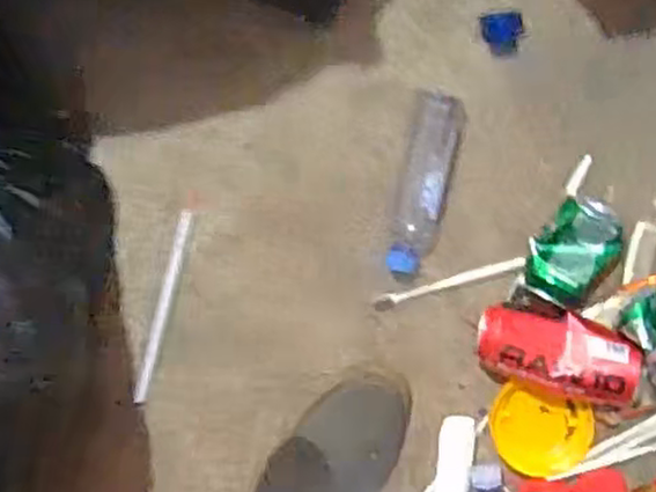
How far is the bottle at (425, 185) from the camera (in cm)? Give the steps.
Edges: (444, 93), (404, 280)
Real span: about 20.2 cm
Span in pixels = sqrt((444 - 404)^2 + (280 - 93)^2) = 191 px
Focal length: about 810 px
Depth = focal length * real span / span in pixels = 810 * 20.2 / 191 = 85.7 cm
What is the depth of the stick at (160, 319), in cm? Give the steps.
Edges: (189, 209), (137, 404)
Real span: about 22.0 cm
Span in pixels = sqrt((189 - 137)^2 + (404 - 209)^2) = 202 px
Depth = focal length * real span / span in pixels = 810 * 22.0 / 202 = 88.2 cm
